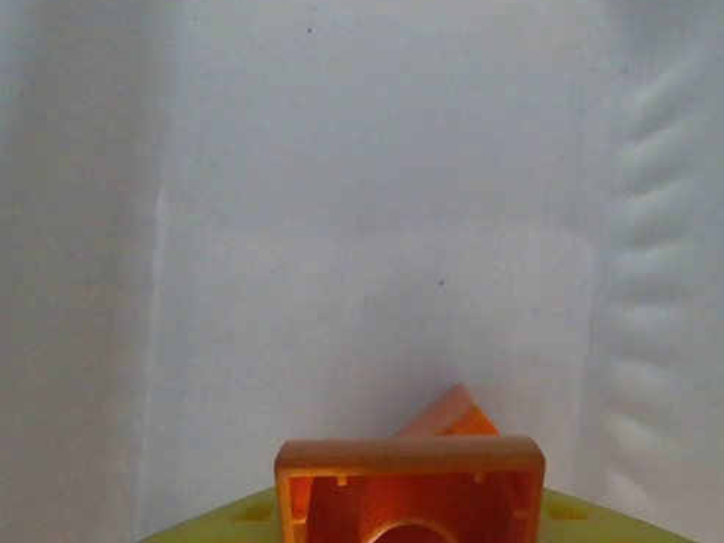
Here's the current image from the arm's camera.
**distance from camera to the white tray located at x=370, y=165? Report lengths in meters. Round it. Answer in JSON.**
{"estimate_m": 0.17}

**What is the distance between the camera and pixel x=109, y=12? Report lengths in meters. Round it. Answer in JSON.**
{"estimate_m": 0.15}

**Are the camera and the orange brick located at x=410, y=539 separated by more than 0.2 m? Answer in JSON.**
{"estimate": false}

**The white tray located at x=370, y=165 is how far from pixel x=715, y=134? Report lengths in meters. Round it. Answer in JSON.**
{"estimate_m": 0.09}

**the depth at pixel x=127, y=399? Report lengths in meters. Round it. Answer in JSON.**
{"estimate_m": 0.16}

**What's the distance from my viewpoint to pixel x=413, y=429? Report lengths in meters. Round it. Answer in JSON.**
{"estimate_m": 0.16}

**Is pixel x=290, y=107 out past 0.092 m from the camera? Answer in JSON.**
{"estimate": true}

